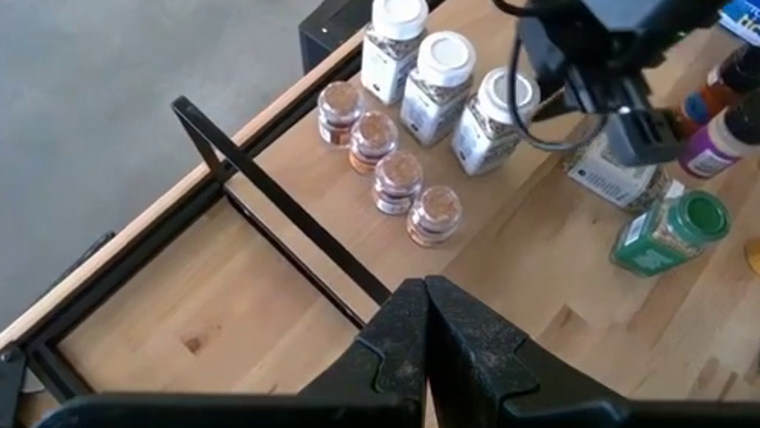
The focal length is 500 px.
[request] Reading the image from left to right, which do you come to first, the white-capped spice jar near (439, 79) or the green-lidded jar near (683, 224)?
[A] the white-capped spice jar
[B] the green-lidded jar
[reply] [A] the white-capped spice jar
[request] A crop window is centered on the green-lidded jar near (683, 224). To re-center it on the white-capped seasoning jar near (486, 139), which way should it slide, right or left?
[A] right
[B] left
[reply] [B] left
